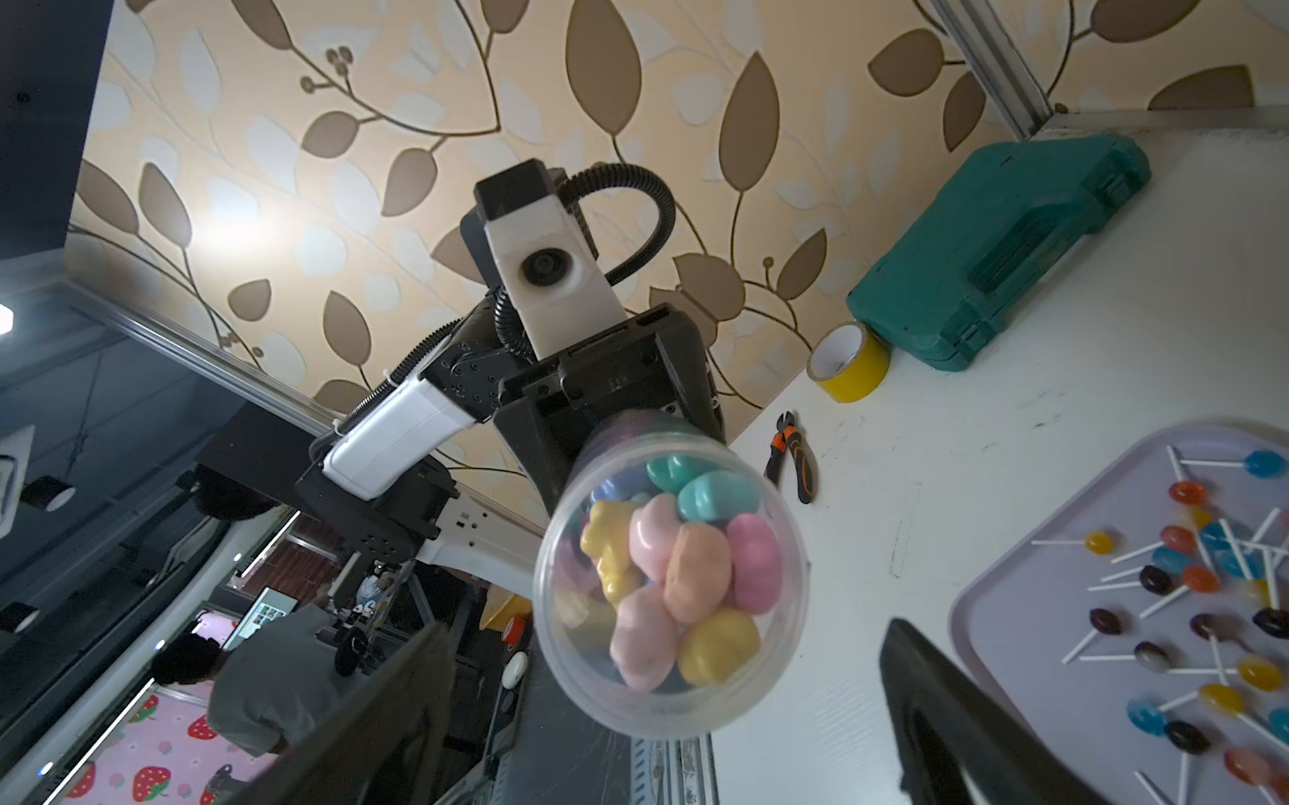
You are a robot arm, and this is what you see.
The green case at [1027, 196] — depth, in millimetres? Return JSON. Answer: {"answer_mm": 446}
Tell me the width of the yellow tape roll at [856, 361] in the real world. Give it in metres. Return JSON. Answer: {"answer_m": 0.096}
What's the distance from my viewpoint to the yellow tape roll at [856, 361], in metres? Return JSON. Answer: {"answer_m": 0.530}
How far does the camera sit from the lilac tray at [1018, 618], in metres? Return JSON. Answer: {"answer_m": 0.318}
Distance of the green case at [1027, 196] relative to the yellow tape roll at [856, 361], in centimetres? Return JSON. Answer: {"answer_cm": 21.4}
